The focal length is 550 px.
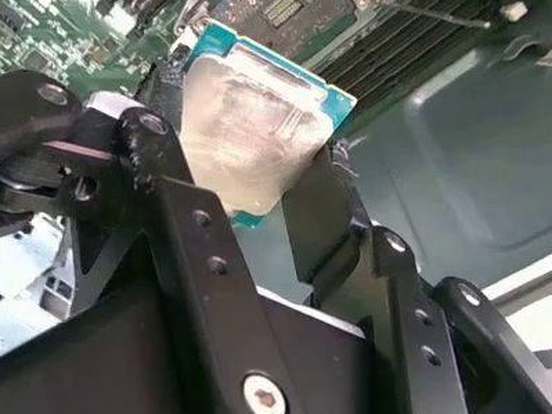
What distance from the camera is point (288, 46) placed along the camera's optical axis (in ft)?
0.980

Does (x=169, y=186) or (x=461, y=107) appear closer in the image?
(x=169, y=186)

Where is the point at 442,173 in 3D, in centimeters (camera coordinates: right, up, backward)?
(8.0, 1.7, -27.9)

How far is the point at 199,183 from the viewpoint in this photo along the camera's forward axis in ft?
0.506

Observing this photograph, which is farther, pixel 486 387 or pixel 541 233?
pixel 541 233

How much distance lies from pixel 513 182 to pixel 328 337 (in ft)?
0.613

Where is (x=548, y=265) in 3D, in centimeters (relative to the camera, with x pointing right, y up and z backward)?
(9.6, -2.0, -20.8)

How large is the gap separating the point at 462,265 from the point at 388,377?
0.165 metres

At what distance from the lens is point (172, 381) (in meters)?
0.068

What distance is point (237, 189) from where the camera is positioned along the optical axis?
15.6 centimetres

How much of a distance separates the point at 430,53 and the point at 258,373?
0.279m

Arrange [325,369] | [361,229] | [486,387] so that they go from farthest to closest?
[361,229] > [486,387] > [325,369]

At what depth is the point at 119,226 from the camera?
0.326 ft

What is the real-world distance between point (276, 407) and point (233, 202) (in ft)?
0.326

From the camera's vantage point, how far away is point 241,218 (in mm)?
164

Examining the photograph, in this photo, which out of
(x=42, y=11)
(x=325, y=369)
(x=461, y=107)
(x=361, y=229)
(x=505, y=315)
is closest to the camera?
(x=325, y=369)

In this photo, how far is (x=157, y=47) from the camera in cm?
29.5

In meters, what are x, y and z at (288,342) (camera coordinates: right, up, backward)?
(0.002, -0.020, -0.084)

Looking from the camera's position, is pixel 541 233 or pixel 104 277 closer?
pixel 104 277

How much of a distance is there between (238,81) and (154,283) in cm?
7.1

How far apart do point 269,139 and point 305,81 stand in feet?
0.059

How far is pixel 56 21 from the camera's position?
0.279 metres

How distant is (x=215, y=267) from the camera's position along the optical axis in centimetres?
8.1
